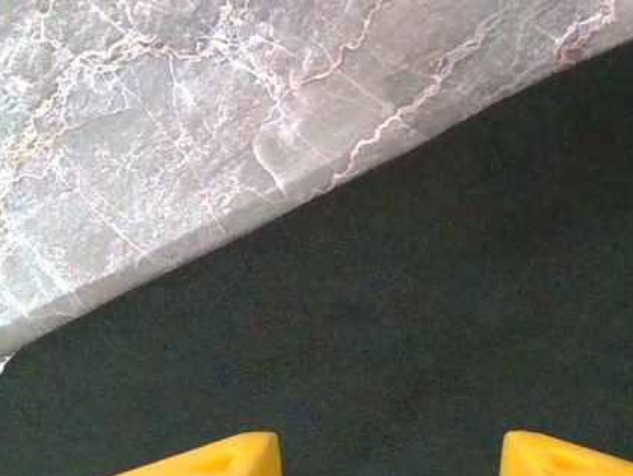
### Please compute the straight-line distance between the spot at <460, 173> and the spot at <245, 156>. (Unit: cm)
4.8

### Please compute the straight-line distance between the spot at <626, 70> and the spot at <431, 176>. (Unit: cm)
4.3

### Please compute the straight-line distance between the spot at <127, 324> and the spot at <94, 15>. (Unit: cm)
7.4

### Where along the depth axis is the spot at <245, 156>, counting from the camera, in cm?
13.5

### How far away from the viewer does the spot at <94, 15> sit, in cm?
13.6

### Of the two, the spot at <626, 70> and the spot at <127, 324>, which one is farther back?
spot at <127, 324>

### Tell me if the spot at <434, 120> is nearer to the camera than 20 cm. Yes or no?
yes

